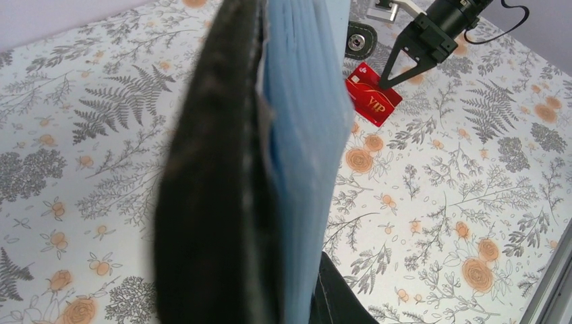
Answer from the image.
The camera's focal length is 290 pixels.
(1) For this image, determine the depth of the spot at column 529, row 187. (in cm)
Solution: 43.6 cm
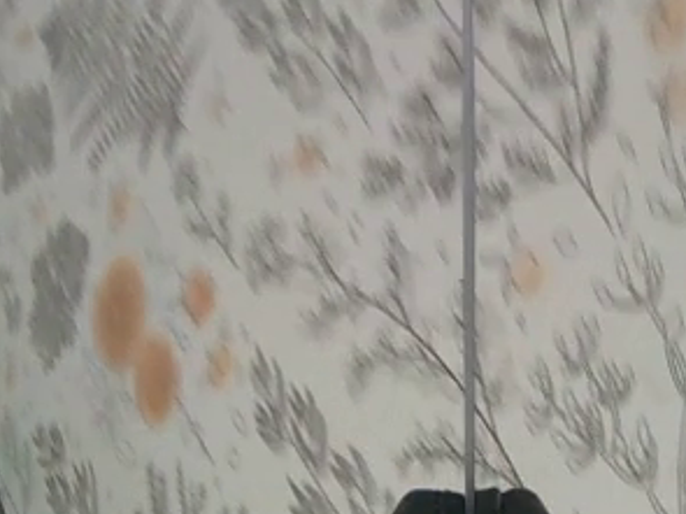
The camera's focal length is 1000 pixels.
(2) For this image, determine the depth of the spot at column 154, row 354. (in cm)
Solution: 36.7 cm
